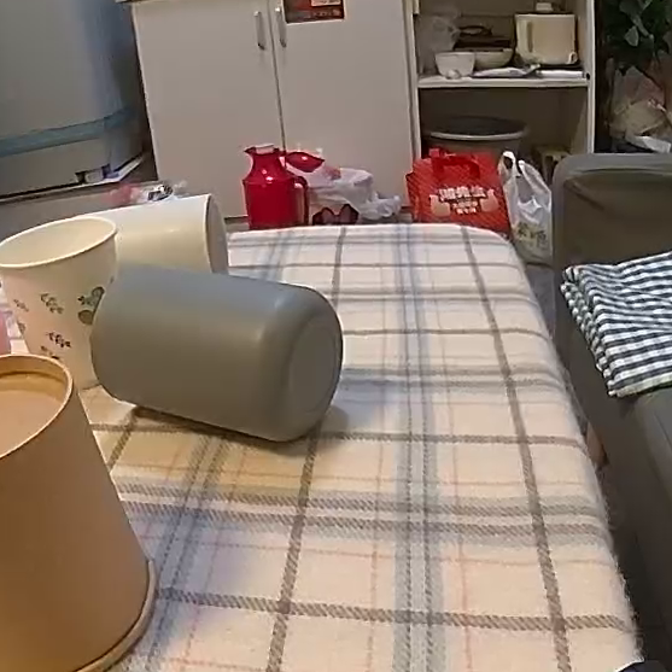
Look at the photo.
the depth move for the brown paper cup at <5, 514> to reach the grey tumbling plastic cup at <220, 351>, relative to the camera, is farther
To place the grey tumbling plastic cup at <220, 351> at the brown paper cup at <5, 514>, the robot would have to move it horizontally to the left in the image.
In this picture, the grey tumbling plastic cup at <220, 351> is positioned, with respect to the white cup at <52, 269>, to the right.
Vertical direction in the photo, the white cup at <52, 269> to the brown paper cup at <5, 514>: down.
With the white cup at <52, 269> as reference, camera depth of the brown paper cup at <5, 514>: closer.
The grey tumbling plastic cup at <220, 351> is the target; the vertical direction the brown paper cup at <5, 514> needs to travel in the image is up.
